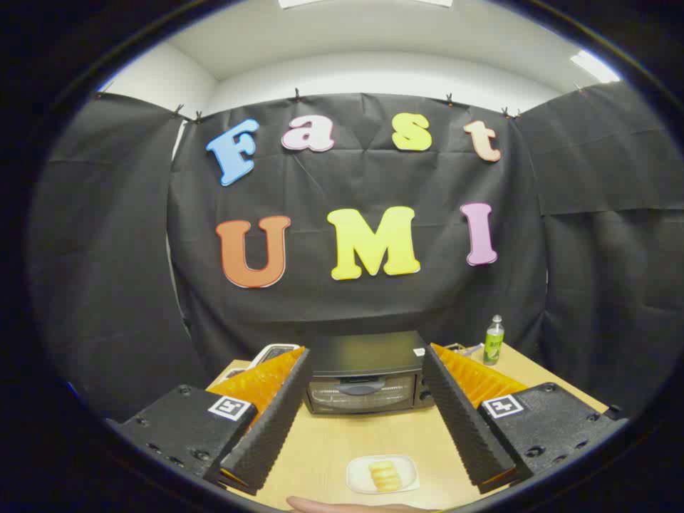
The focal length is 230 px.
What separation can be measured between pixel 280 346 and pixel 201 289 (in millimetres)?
473

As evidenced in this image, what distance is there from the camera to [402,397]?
1.427ft

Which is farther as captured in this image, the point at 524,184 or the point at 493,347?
the point at 524,184

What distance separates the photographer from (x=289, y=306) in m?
0.85

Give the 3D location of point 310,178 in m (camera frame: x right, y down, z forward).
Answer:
(-0.135, -0.365, 0.904)

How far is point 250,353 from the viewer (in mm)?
861

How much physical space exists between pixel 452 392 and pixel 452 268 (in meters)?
0.86

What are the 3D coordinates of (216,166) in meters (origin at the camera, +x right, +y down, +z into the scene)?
(-0.596, -0.483, 0.905)

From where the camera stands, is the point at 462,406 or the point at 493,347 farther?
the point at 493,347

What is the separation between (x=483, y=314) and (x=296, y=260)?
82.7 centimetres

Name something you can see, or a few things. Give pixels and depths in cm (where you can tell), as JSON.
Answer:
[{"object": "wooden table", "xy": [363, 438], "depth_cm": 37.6}, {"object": "small green bottle", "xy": [493, 341], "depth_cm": 57.1}, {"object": "black toaster oven", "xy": [365, 372], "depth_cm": 43.9}, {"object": "small white plate", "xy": [355, 483]}]

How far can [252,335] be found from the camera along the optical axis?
0.85 m

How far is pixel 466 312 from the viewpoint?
84.5 cm

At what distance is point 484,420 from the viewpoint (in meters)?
0.05

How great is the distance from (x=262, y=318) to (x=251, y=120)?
41.44 inches

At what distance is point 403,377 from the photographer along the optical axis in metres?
0.42

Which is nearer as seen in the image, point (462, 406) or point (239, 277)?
point (462, 406)

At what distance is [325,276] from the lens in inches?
34.26
